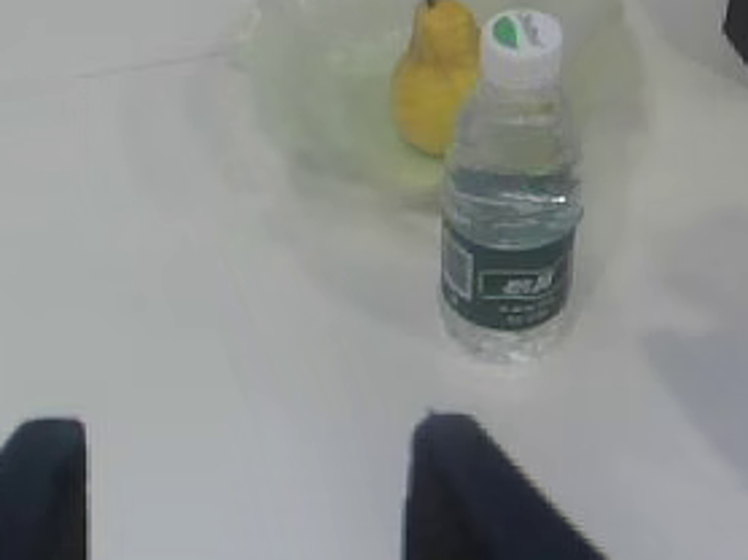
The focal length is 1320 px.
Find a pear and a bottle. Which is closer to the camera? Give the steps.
Pear: at (437, 74), depth ≈ 68.7 cm
Bottle: at (515, 195), depth ≈ 54.7 cm
Compare the depths: 54.7 < 68.7
Closer to the camera: bottle
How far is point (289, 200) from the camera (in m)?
0.713
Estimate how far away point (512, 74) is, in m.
0.513
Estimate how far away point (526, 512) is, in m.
0.099
